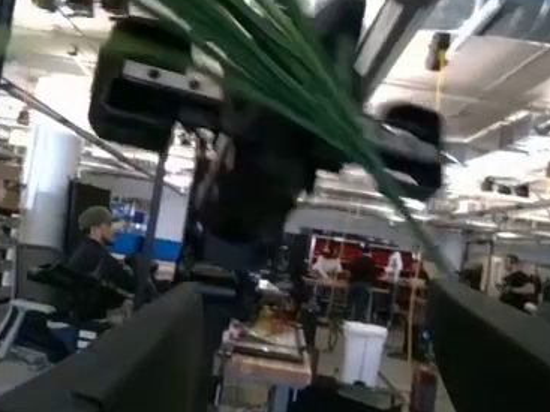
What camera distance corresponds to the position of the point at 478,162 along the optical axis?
498.3 cm

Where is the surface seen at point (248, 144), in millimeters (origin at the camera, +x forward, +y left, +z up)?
(252, 14, 31)

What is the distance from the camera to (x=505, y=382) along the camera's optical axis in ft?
0.25

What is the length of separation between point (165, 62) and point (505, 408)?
226 millimetres

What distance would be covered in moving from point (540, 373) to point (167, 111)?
22.0 centimetres

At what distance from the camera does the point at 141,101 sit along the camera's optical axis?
0.25 meters

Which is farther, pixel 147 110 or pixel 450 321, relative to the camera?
pixel 147 110

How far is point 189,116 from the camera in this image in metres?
0.26

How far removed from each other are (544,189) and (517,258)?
30.98 inches

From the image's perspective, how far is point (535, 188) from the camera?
4.99 m

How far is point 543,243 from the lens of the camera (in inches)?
190.50

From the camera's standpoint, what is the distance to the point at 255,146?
9.92 inches

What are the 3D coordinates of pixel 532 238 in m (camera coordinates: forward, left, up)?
(4.859, -2.560, -0.329)

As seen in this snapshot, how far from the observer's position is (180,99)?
10.06 inches

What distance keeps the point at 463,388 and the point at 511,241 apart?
5.32 m

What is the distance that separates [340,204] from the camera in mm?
4422

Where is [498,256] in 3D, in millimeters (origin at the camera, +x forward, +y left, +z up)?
(4820, -2203, -505)

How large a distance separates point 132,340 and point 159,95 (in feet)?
0.65

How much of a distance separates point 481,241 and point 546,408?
17.196 ft
